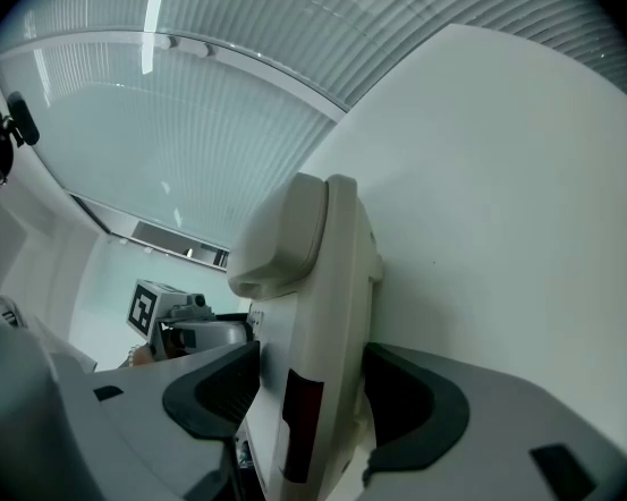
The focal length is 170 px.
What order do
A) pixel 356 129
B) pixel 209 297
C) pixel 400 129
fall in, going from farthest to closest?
1. pixel 209 297
2. pixel 356 129
3. pixel 400 129

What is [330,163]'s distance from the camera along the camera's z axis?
0.278m

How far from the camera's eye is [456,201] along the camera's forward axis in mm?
90

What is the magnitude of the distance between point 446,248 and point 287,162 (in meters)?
0.490

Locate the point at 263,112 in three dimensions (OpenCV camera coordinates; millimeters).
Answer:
(-117, -331, 339)

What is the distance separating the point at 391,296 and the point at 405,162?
11.8 cm

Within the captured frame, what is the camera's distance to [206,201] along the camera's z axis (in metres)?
0.650

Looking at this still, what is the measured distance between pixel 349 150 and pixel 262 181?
0.399 m

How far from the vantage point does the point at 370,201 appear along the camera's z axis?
166 millimetres

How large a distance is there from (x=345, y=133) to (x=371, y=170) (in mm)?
142

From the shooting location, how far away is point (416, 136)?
129mm

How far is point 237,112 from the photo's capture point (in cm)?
33.6

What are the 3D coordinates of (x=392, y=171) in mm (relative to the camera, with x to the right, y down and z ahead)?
(75, -75, 147)

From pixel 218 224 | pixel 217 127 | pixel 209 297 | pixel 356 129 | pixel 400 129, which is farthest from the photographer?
pixel 209 297

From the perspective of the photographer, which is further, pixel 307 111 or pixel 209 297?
pixel 209 297

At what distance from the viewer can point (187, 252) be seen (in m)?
1.626

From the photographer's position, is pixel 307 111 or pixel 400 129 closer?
pixel 400 129

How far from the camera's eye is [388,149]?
161 millimetres

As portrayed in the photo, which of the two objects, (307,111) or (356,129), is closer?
(356,129)

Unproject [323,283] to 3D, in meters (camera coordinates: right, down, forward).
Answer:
(0.004, 0.013, 0.065)

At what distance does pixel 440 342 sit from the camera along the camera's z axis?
0.243 ft

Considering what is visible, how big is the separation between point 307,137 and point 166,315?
1.536ft

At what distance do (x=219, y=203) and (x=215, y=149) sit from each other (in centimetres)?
27.4
